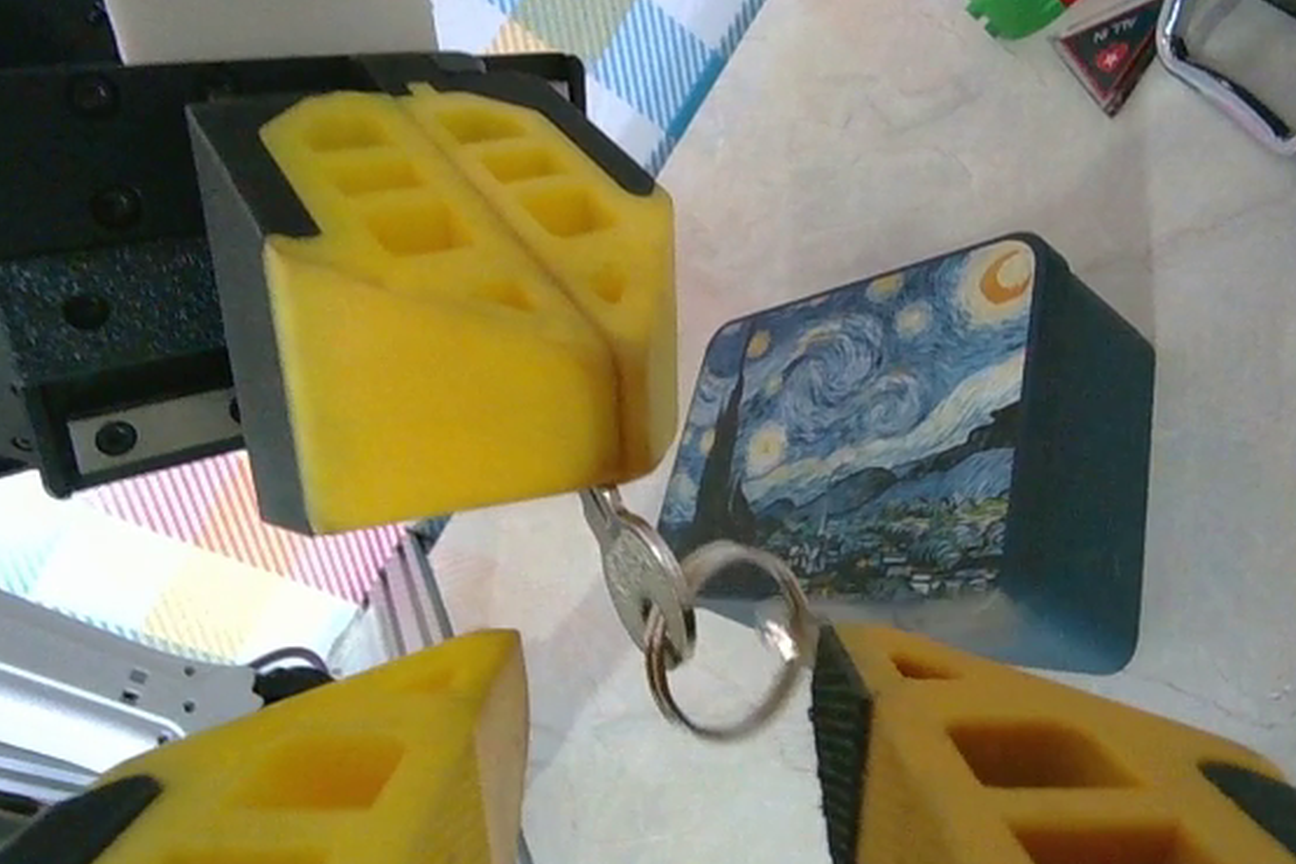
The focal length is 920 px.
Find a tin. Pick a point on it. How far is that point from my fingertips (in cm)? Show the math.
Where the fingertips would meet: at (671, 678), depth: about 9.3 cm
Tin: at (925, 447), depth: about 29.3 cm
Ahead = object depth - fingertip depth = 29.3 - 9.3 = 20.0 cm
Right of the fingertips: about 8.5 cm
Down from the fingertips: about 0.2 cm
Straight-line distance = sqrt(ahead^2 + right^2 + down^2) = sqrt(20.0^2 + 8.5^2 + 0.2^2) = 21.7 cm
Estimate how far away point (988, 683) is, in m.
0.075
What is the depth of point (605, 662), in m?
0.505
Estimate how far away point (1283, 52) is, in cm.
34.6
